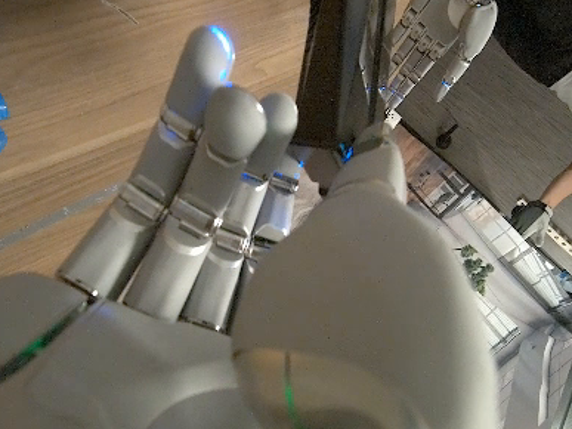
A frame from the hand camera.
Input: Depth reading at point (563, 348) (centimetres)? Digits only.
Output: 98.0
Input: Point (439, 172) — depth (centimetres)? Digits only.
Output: 118.7
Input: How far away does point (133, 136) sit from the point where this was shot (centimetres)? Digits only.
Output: 38.1
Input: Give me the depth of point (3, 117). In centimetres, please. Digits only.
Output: 24.4
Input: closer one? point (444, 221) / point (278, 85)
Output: point (278, 85)
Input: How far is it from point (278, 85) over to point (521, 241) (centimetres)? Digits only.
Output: 98.5
